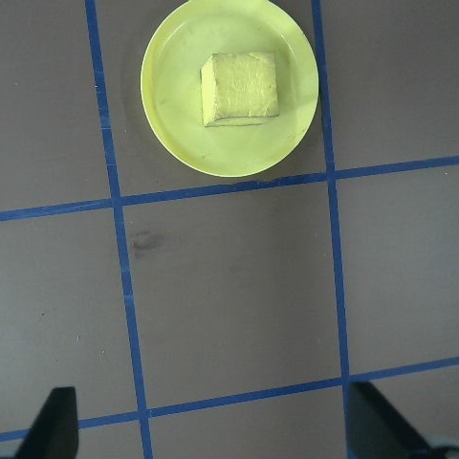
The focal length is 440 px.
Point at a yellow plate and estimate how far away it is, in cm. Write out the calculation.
Position in the image: (202, 29)
Endpoints: (141, 88), (317, 88)
Apparent size = 317 - 141 = 176 px
Physical size ≈ 18.3 cm
Distance from the camera = focal length × physical size / apparent size = 440 × 18.3 / 176 = 45.8 cm
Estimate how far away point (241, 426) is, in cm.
50.8
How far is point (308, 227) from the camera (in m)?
0.492
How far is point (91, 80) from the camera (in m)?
0.451
